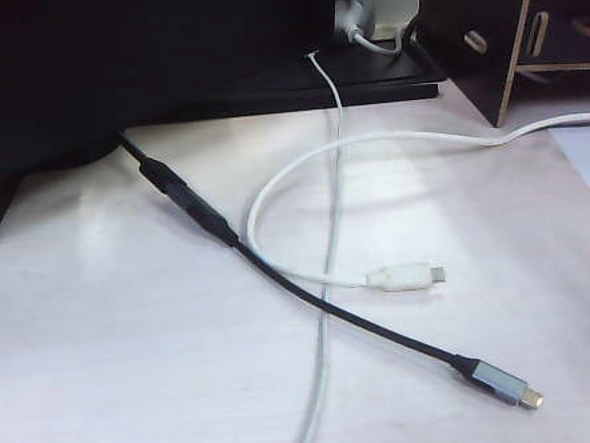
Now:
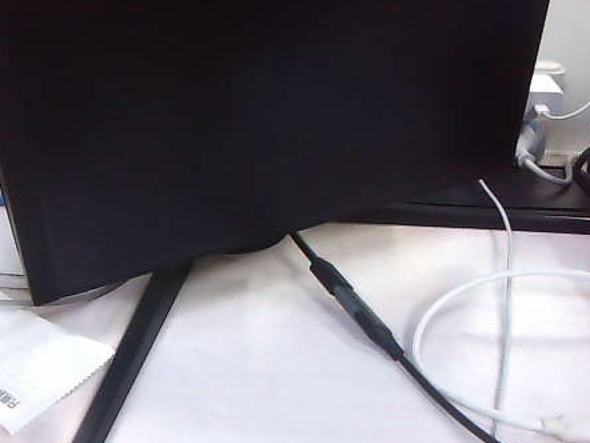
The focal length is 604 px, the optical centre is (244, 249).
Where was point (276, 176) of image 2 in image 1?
[76, 72]
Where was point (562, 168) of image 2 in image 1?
[393, 40]
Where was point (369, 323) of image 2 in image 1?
[201, 214]
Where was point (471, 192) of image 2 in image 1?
[306, 76]
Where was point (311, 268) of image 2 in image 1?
[141, 169]
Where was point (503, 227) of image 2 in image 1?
[335, 103]
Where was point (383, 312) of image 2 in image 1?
[218, 203]
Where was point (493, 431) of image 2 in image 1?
[323, 295]
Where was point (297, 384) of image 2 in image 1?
[132, 287]
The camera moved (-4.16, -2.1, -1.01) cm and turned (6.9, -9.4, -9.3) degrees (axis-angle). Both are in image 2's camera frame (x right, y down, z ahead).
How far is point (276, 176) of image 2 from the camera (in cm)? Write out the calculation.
In image 1: (76, 72)
Lens distortion: small
Without the rotation = (76, 72) rotated by (-6.9, 9.4, 9.3) degrees = (205, 137)
Shift in x = 205 - 276 = -71 px
Pixels from centre = 205 - 244 = -39 px
Depth = (focal length * move right - pixels from centre * move ahead) / shift = (604 * (-4.16) - (-39) * (-1.01)) / (-71) = (-2512.64 - 39.39) / (-71) = -2552.03 / (-71) = 35.9 cm
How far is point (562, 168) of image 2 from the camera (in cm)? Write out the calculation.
In image 1: (393, 40)
Lens distortion: small
Without the rotation = (393, 40) rotated by (-6.9, 9.4, 9.3) degrees = (524, 144)
Shift in x = 524 - 562 = -38 px
Pixels from centre = 524 - 244 = 280 px
Depth = (focal length * move right - pixels from centre * move ahead) / shift = (604 * (-4.16) - 280 * (-1.01)) / (-38) = (-2512.64 - (-282.8)) / (-38) = -2229.84 / (-38) = 58.7 cm
